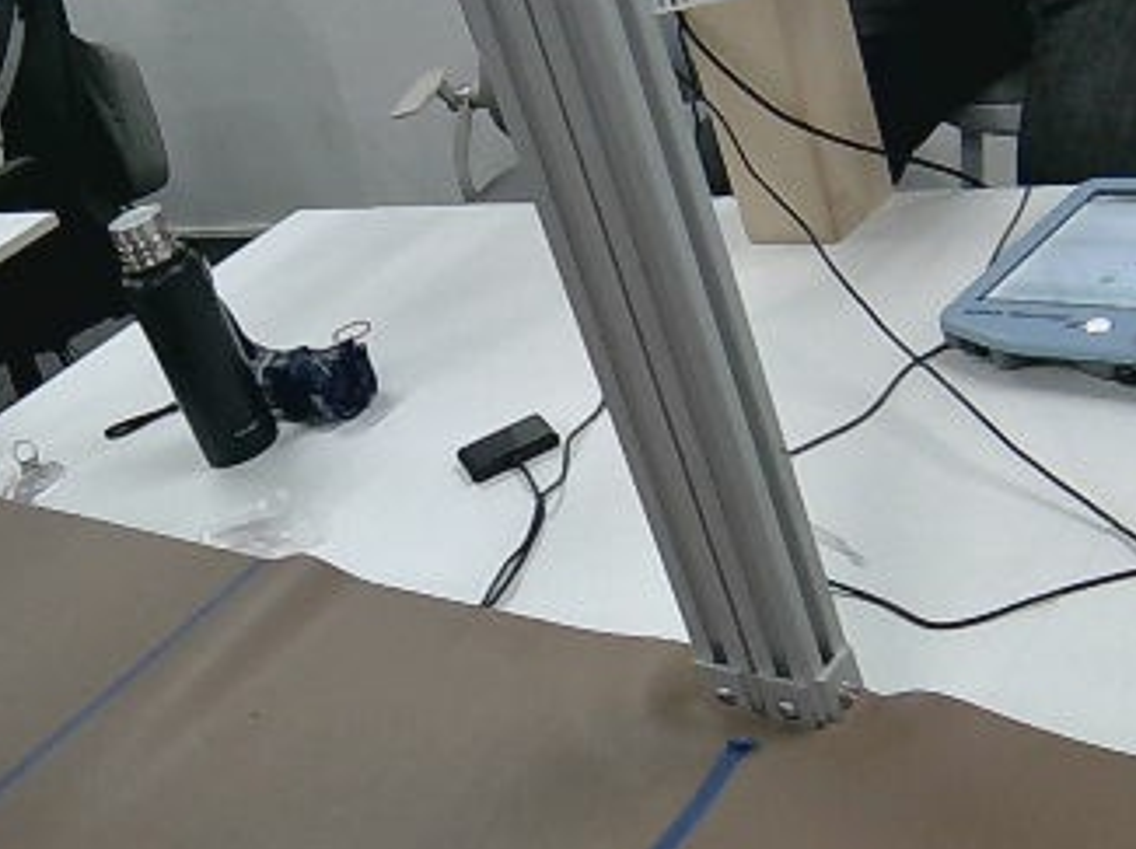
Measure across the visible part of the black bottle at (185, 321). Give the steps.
Real size ≈ 23.1 cm
Endpoints: (132, 212), (250, 454)
Size in pixels = sqrt((250 - 132)^2 + (454 - 212)^2) = 269 px
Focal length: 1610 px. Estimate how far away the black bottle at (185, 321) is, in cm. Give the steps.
Distance from the camera = focal length * real size / size in pixels = 1610 * 23.1 / 269 = 138.3 cm
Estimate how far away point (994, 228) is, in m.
1.27
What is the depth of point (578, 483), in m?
1.17
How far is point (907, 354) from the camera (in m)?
1.16
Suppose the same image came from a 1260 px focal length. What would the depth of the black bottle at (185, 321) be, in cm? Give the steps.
Distance from the camera = focal length * real size / size in pixels = 1260 * 23.1 / 269 = 108.2 cm
